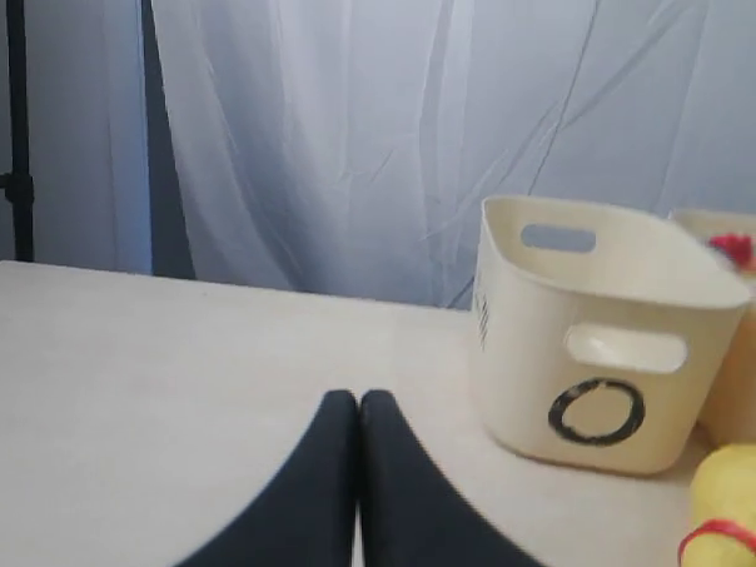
As shown by the wrist cam, the gripper reaches the rubber chicken at (719, 552) in aim by moving down.
The forward offset of the rubber chicken at (719, 552) from the gripper's fingertips along the tool axis is 14 cm.
For alignment with the rubber chicken at (719, 552), the direction of travel is right.
